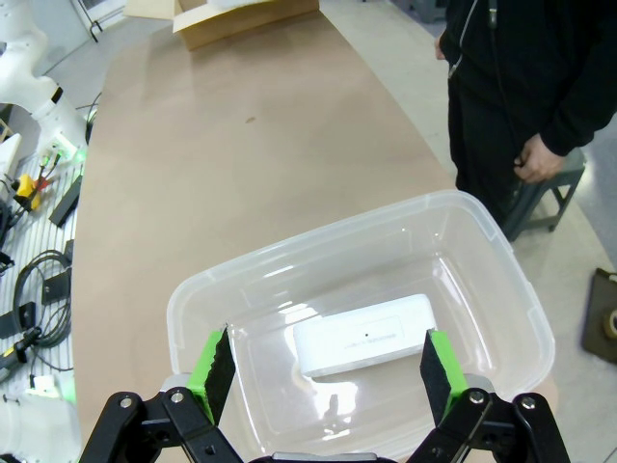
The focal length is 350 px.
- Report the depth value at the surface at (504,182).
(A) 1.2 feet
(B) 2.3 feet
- (B)
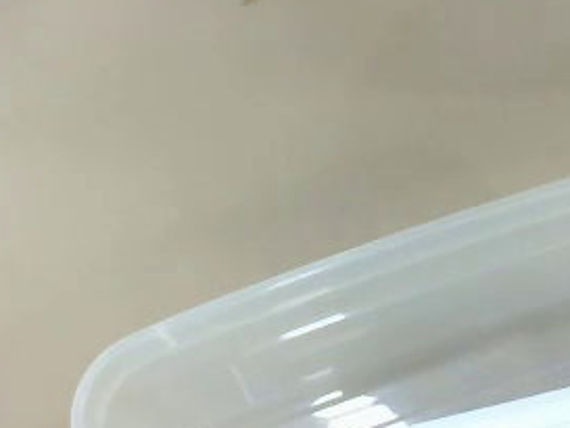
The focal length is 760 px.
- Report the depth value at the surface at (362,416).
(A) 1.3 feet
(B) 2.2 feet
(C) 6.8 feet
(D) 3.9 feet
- (A)
